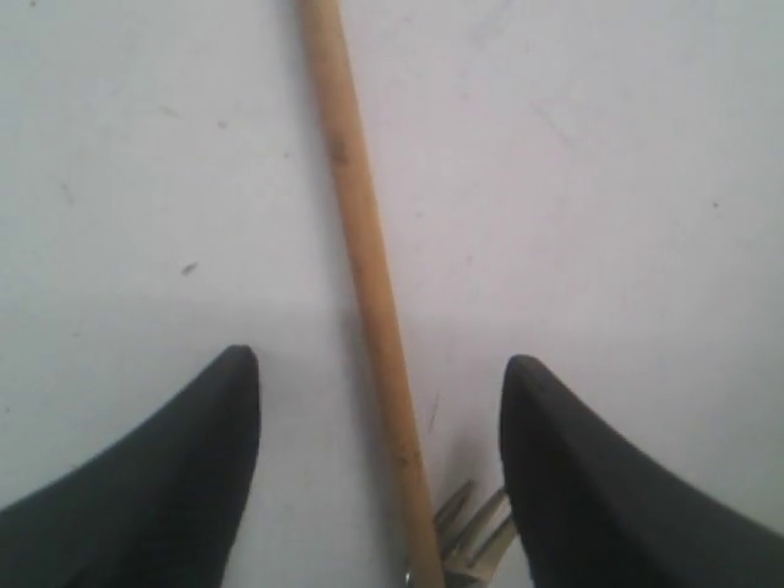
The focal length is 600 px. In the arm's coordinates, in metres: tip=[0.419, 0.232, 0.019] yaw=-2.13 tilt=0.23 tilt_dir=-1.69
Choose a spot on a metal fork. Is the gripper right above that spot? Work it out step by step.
Metal fork: pixel (469, 566)
Spot straight below the gripper: (368, 384)
Error right in the image ≈ 0.027 m
Error up in the image ≈ -0.051 m
Image right, in the arm's axes = (cos(yaw), sin(yaw)) = (cos(-2.13), sin(-2.13)) = (-0.531, -0.848)
Image up, in the arm's axes = (-sin(yaw), cos(yaw)) = (0.848, -0.531)
Move = error right · image right + error up · image up = 0.027 · (-0.531, -0.848) + (-0.051) · (0.848, -0.531) = (-0.058, 0.004) m
Goal = tip + move = (0.419, 0.232) + (-0.058, 0.004) = (0.361, 0.236) m
Distance to move = √((-0.058)² + 0.004²) = 0.058 m
Lined up (within 0.02 m)? 0.058 ≥ 0.02, so no
